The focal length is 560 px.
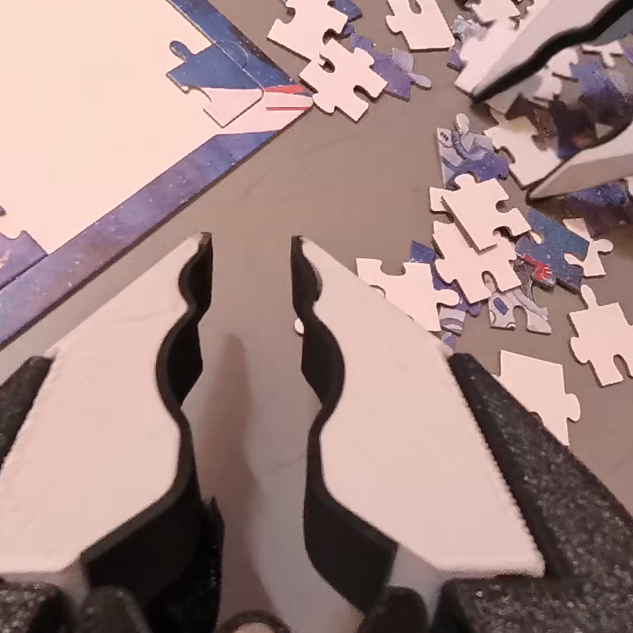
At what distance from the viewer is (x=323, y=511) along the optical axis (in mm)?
74

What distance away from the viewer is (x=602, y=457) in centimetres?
22.0

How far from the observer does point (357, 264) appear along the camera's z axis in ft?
0.691

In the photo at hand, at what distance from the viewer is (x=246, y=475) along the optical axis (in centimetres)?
17.2

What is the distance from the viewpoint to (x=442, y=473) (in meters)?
0.077

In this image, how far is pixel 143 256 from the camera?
18.3 centimetres

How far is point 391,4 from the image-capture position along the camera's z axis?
0.876 ft

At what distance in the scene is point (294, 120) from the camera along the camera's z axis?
0.740ft
